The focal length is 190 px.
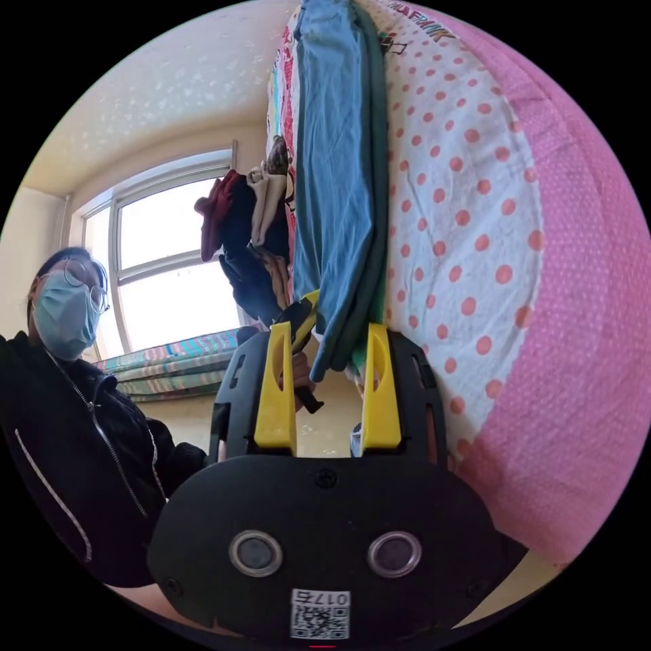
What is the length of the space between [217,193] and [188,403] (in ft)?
4.412

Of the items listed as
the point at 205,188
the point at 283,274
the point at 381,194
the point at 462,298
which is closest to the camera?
the point at 462,298

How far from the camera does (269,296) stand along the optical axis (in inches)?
24.05

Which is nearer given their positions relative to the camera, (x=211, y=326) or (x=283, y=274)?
(x=283, y=274)

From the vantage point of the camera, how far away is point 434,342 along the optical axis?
0.079 m

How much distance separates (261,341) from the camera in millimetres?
98

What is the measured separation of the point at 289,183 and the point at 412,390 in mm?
515

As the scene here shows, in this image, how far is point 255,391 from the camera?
7.5cm

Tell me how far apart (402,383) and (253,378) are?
6.5 centimetres

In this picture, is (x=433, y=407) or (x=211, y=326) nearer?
(x=433, y=407)

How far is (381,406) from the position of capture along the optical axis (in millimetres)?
70

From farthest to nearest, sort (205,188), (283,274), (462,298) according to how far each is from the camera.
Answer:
1. (205,188)
2. (283,274)
3. (462,298)

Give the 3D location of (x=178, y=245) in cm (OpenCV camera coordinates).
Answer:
(-110.2, -65.6, 109.4)

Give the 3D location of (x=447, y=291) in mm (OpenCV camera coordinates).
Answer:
(50, -17, 67)

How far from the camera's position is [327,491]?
41mm

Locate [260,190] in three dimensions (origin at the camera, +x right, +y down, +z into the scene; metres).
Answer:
(-0.179, -0.390, 0.421)

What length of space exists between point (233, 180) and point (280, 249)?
27.2 cm

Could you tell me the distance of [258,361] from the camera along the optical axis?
88mm

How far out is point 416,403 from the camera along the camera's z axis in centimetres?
6.9

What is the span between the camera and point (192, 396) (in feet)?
3.913

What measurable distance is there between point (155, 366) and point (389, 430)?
4.899ft
